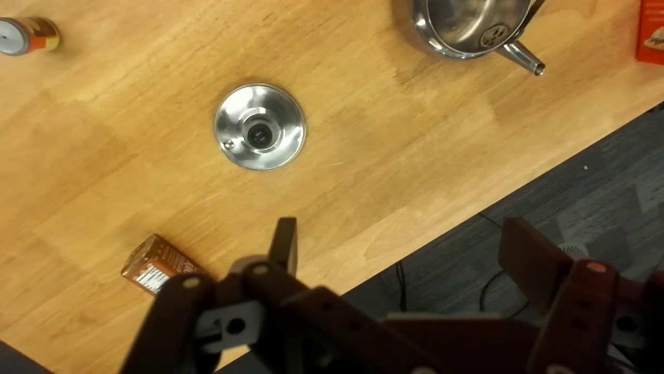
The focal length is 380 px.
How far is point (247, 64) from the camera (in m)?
0.38
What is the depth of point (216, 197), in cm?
43.8
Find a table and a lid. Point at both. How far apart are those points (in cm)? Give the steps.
Table: pixel (363, 176), depth: about 45.6 cm
Lid: pixel (264, 115), depth: about 39.1 cm
Gap across the image: about 12.2 cm
Depth gap = 45.6 - 39.1 = 6.5 cm
Straight-line distance = sqrt(gap across the image^2 + depth gap^2) = sqrt(12.2^2 + 6.5^2) = 13.8 cm
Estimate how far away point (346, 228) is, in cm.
48.4
